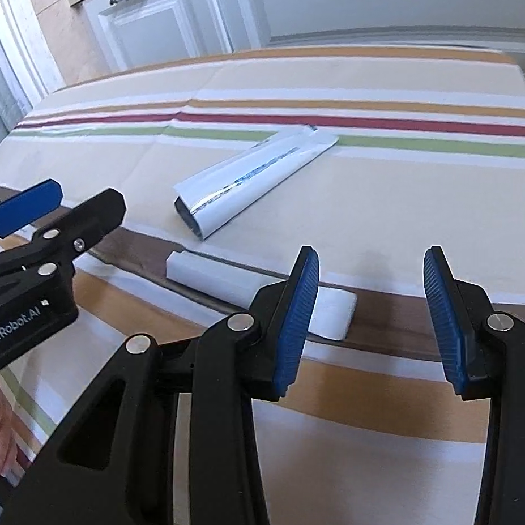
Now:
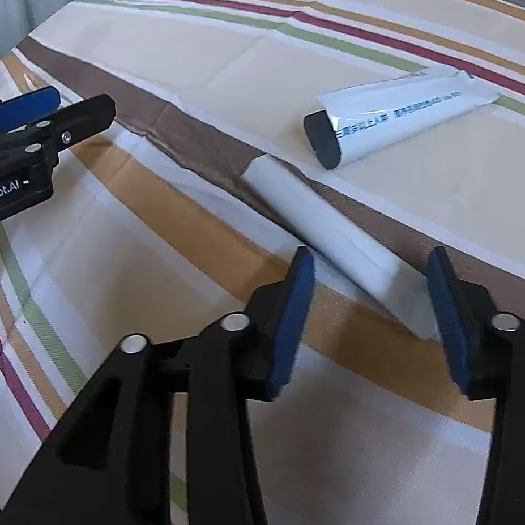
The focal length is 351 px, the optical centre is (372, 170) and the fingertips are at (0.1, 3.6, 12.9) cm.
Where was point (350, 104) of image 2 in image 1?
[200, 185]
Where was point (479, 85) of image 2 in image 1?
[321, 133]
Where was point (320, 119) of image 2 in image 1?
[180, 204]
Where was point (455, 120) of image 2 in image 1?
[300, 171]
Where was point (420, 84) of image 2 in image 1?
[262, 150]
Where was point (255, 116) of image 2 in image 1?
[148, 211]
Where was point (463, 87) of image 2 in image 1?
[304, 141]
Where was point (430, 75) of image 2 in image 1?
[274, 139]
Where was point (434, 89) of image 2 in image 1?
[273, 152]
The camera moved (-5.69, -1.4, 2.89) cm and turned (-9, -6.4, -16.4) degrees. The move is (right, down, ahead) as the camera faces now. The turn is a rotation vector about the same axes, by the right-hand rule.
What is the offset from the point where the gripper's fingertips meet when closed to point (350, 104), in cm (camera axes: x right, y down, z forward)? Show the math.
In image 1: (200, 185)
Lens distortion: too large to triangulate
Depth by eye ≈ 14.1 cm
Right of the camera = (x - centre x) · depth / focal length = (350 - 372) · 14.1 / 351 = -0.9 cm
Down from the camera = (y - centre y) · depth / focal length = (104 - 170) · 14.1 / 351 = -2.7 cm
Offset = (right, down, depth) - fingertips = (-0.9, -2.7, 14.1) - (0.1, 3.6, 12.9) = (-1.0, -6.3, 1.2) cm
Would the fingertips close on that exact spot? no
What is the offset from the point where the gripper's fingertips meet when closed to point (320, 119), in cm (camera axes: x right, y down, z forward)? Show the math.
In image 1: (180, 204)
Lens distortion: too large to triangulate
Depth by eye ≈ 14.1 cm
Right of the camera = (x - centre x) · depth / focal length = (320 - 372) · 14.1 / 351 = -2.1 cm
Down from the camera = (y - centre y) · depth / focal length = (119 - 170) · 14.1 / 351 = -2.0 cm
Offset = (right, down, depth) - fingertips = (-2.1, -2.0, 14.1) - (0.1, 3.6, 12.9) = (-2.2, -5.6, 1.2) cm
Would the fingertips close on that exact spot? no
